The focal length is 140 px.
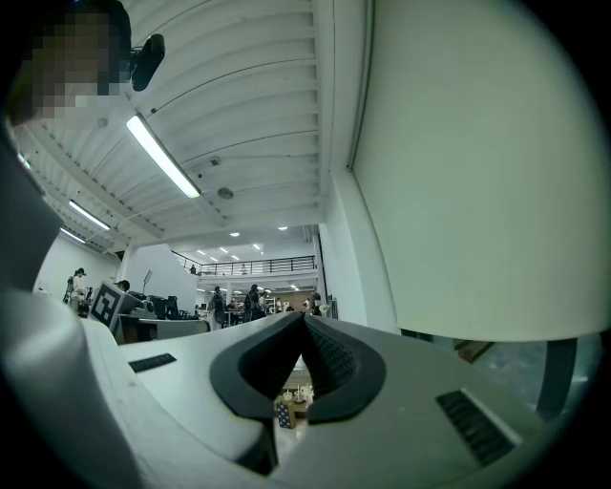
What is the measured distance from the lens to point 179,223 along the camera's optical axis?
240.6cm

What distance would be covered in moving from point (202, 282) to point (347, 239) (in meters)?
4.680

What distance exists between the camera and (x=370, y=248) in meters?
0.975

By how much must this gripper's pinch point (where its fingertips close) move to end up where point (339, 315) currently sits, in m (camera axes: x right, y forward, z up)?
(0.521, 1.742, -0.949)

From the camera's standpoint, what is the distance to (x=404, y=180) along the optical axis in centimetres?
60.3

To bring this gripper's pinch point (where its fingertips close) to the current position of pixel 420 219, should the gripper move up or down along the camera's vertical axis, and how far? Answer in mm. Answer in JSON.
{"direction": "up", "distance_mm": 163}

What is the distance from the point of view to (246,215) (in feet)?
7.776

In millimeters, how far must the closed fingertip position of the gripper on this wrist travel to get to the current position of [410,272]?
795

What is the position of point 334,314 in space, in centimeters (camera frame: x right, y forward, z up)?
(48.6, 201.7, -107.3)

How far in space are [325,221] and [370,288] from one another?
1.533 m

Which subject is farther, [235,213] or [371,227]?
[235,213]

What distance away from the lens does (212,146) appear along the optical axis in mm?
1182

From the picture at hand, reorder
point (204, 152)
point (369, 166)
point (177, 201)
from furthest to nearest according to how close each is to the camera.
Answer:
point (177, 201)
point (204, 152)
point (369, 166)

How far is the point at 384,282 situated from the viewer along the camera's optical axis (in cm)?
87.6

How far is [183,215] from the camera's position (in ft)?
7.145

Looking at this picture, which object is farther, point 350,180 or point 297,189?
point 297,189

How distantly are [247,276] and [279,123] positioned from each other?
396.4 cm

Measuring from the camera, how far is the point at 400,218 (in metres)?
0.697

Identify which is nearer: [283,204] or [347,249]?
[347,249]

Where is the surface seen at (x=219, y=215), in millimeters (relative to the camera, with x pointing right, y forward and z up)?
(-1418, 2240, 481)

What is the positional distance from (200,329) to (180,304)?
5039 mm

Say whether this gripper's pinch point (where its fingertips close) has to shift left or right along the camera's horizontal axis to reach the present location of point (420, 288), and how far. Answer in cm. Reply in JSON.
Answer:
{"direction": "right", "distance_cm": 57.6}

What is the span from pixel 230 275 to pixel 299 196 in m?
3.436

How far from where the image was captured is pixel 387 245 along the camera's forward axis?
2.898 ft

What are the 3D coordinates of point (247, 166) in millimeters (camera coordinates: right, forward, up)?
(-633, 1502, 893)

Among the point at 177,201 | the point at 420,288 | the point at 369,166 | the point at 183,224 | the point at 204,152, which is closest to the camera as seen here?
the point at 420,288

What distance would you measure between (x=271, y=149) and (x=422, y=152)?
53.55 inches
